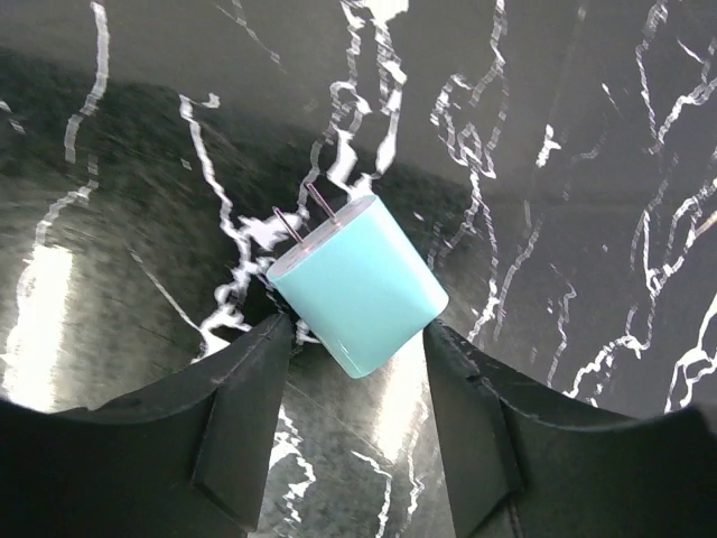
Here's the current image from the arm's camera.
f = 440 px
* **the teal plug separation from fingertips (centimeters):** 2.4
